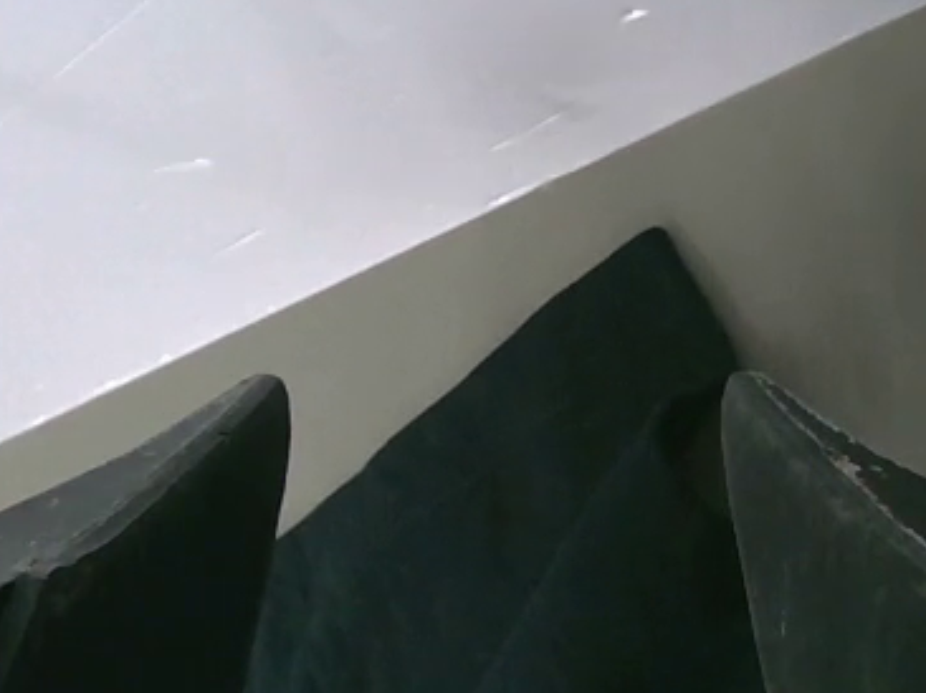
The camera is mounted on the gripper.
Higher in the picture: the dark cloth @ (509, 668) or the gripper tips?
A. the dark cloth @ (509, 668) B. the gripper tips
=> B
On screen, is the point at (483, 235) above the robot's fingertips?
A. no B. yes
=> B
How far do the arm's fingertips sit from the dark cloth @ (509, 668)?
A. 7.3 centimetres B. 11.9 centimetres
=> A
